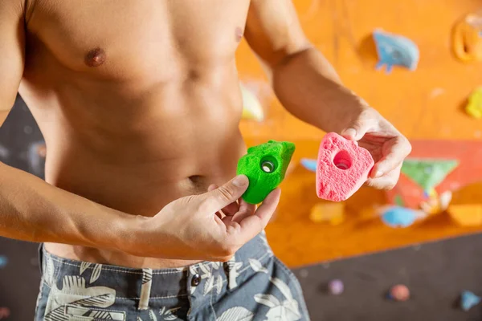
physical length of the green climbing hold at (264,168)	0.10 metres
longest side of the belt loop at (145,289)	0.07 metres
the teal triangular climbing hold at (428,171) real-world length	0.15 metres
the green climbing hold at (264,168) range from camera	1.12 metres
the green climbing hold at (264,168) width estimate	0.07 metres
